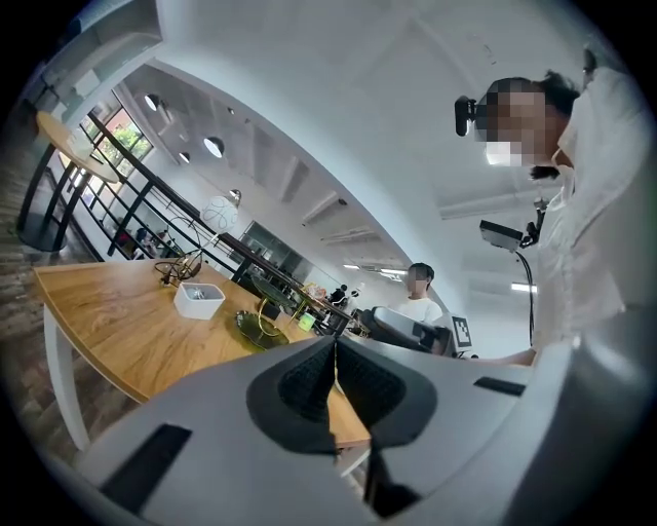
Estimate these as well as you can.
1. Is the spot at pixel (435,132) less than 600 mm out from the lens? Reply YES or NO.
NO
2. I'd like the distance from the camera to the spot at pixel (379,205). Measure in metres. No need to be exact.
1.89 m
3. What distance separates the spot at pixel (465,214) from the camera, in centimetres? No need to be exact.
214 cm
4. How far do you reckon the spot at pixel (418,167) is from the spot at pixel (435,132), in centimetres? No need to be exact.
68 cm
